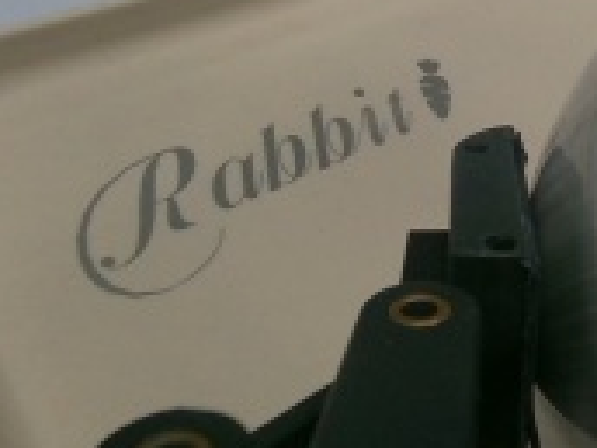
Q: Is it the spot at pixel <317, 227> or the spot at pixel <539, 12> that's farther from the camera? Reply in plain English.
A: The spot at pixel <539, 12> lies farther out.
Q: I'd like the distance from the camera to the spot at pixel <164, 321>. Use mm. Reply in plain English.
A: 166 millimeters from the camera.
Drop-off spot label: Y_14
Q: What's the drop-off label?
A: Y_14
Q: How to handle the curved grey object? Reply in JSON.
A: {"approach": "slowly", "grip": "gentle and even", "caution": "its rounded side may slip"}
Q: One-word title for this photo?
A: Rabbit
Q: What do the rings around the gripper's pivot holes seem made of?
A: Brass-coloured metal
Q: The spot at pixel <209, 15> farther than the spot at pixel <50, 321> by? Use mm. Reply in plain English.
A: The spot at pixel <209, 15> sits 36 millimeters further back.
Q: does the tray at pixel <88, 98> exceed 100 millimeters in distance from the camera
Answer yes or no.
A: Yes
